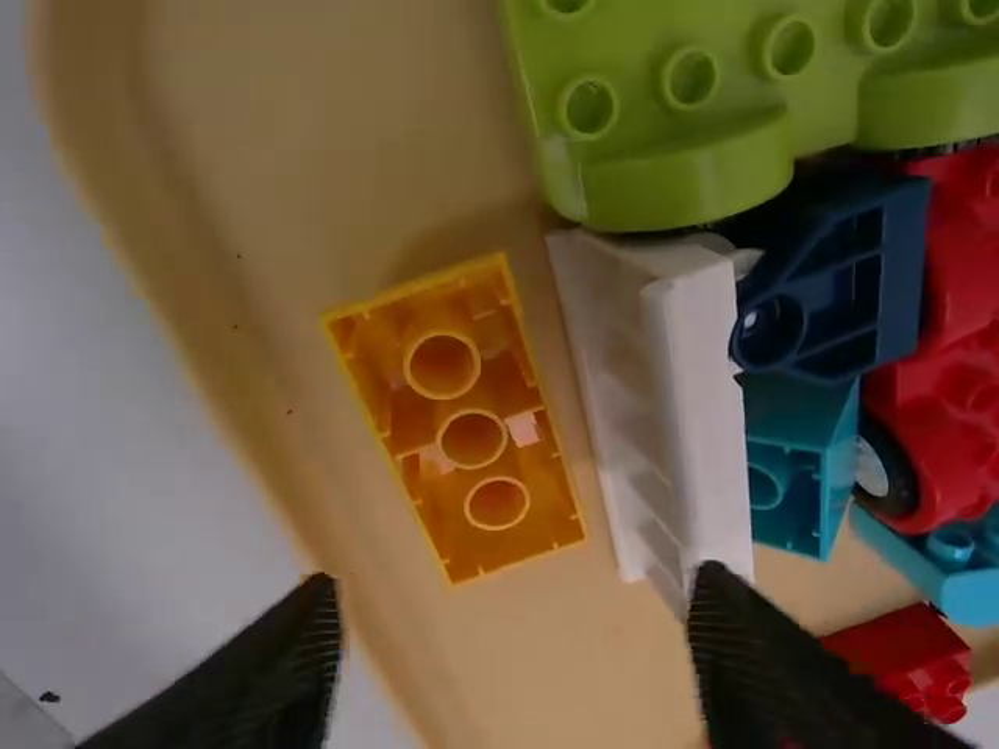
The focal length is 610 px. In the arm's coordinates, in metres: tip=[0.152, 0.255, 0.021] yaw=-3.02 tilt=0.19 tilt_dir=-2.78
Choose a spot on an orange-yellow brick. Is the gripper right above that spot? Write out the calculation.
Orange-yellow brick: pixel (472, 442)
Spot straight below the gripper: (486, 488)
Gap right in the picture: about -0.002 m
Gap up in the picture: about 0.010 m
Picture right, in the arm's axes = (cos(yaw), sin(yaw)) = (cos(-3.02), sin(-3.02)) = (-0.993, -0.121)
Picture up, in the arm's axes = (-sin(yaw), cos(yaw)) = (0.121, -0.993)
Move = gap right * picture right + gap up * picture up = -0.002 * (-0.993, -0.121) + 0.010 * (0.121, -0.993) = (0.003, -0.010) m
Goal = tip + move = (0.152, 0.255) + (0.003, -0.010) = (0.155, 0.245) m
Length of the move = sqrt(0.003^2 + (-0.010)^2) = 0.010 m
Lined up (within 0.02 m)? 0.010 < 0.02, so yes
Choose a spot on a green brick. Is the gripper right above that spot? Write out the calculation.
Green brick: pixel (671, 110)
Spot straight below the gripper: (486, 488)
Gap right in the picture: about 0.031 m
Gap up in the picture: about 0.070 m
Picture right, in the arm's axes = (cos(yaw), sin(yaw)) = (cos(-3.02), sin(-3.02)) = (-0.993, -0.121)
Picture up, in the arm's axes = (-sin(yaw), cos(yaw)) = (0.121, -0.993)
Move = gap right * picture right + gap up * picture up = 0.031 * (-0.993, -0.121) + 0.070 * (0.121, -0.993) = (-0.022, -0.073) m
Goal = tip + move = (0.152, 0.255) + (-0.022, -0.073) = (0.130, 0.182) m
Length of the move = sqrt((-0.022)^2 + (-0.073)^2) = 0.076 m
Lined up (within 0.02 m)? 0.076 >= 0.02, so no
